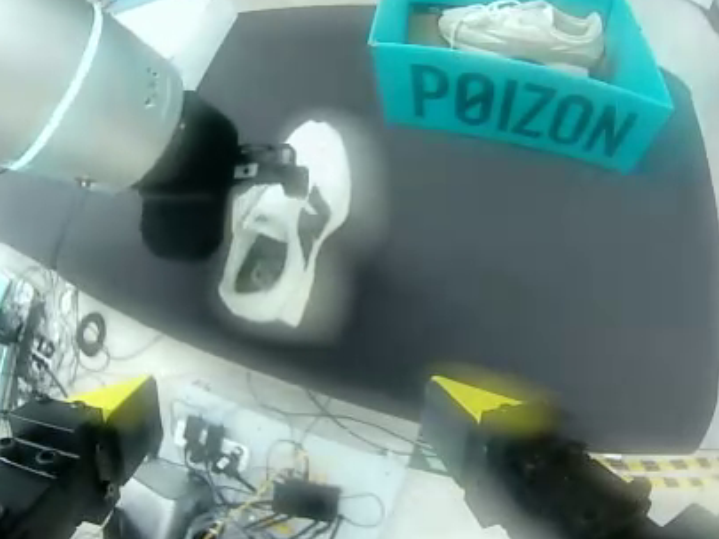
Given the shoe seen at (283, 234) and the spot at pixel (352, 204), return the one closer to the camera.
the shoe seen at (283, 234)
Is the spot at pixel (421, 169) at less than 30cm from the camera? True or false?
false
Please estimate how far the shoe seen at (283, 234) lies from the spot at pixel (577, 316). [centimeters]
38.4cm
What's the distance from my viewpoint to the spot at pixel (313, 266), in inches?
18.2in
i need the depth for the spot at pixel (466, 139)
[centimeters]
51.0cm
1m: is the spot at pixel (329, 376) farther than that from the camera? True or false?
false
